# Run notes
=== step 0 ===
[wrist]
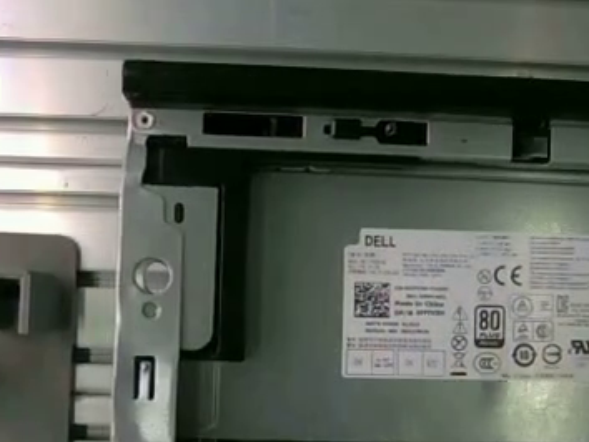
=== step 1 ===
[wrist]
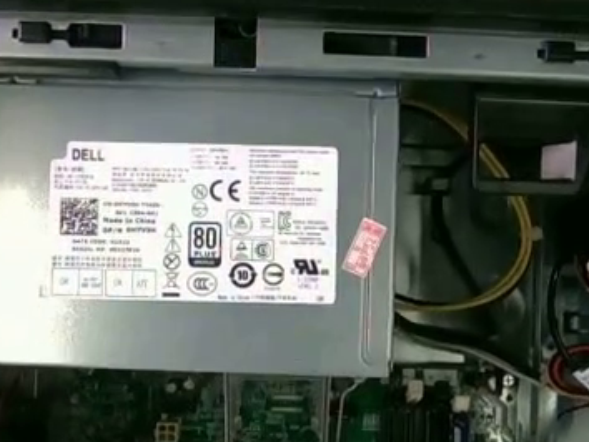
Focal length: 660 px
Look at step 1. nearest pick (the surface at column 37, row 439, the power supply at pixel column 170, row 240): The power supply at pixel column 170, row 240
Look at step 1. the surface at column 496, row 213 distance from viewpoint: 339 millimetres
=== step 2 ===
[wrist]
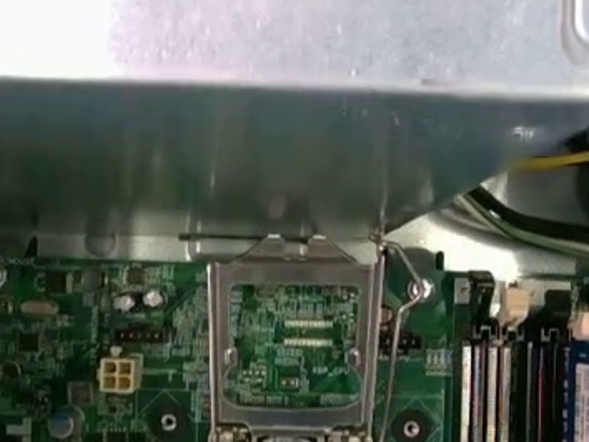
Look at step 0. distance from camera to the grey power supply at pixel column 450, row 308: 187 millimetres
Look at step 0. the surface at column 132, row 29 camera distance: 352 millimetres
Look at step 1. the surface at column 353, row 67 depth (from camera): 175 millimetres
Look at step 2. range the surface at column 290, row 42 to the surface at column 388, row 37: 10 millimetres
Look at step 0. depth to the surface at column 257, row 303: 183 millimetres
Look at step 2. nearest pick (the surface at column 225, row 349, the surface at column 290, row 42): The surface at column 290, row 42
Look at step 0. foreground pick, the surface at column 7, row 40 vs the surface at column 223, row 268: The surface at column 223, row 268
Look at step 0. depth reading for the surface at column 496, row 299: 189 millimetres
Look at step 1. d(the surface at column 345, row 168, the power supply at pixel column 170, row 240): 51 millimetres
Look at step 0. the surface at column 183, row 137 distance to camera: 178 millimetres
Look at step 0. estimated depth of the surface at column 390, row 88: 178 millimetres
